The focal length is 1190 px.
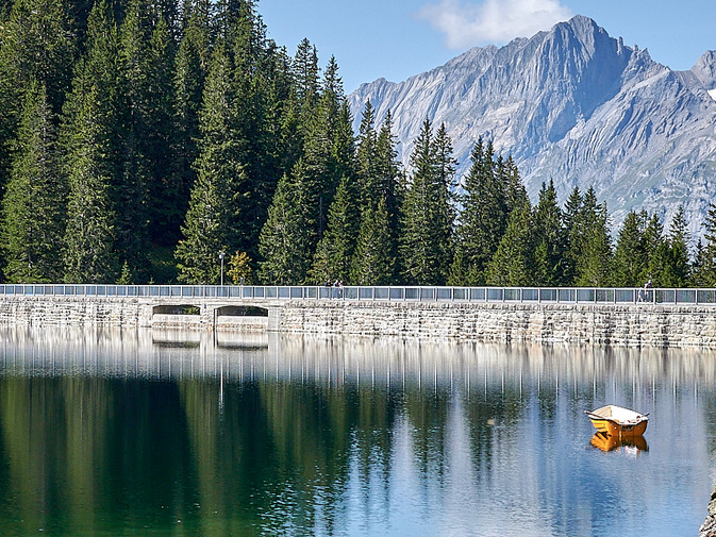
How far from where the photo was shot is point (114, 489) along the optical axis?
1575 inches

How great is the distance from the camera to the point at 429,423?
184 feet

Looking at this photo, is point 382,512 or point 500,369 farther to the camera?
point 500,369

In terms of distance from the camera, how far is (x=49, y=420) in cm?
5417

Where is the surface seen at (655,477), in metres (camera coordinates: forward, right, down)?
(43.49, 10.47, 7.46)

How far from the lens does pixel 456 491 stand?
4122 centimetres

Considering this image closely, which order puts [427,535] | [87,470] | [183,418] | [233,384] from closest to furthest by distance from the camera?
[427,535], [87,470], [183,418], [233,384]

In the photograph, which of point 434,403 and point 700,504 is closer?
point 700,504

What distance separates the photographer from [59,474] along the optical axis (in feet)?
138

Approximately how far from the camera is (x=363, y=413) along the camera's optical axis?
194 feet

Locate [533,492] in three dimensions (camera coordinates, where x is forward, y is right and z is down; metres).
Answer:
(41.01, 5.87, 7.62)

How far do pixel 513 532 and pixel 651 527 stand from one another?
160 inches

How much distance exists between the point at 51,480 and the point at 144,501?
15.5ft

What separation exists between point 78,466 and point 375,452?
1221 cm

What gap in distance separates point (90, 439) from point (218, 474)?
8973 millimetres

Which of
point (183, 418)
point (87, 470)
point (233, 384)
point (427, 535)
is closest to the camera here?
point (427, 535)

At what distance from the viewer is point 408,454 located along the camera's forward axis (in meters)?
48.3

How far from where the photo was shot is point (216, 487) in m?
41.0

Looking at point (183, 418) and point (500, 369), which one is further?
point (500, 369)

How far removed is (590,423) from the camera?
5571cm

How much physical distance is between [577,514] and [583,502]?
174 cm

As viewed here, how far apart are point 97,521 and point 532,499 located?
14.4 metres

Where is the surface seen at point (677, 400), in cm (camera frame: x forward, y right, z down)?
(6294, 1618, 679)
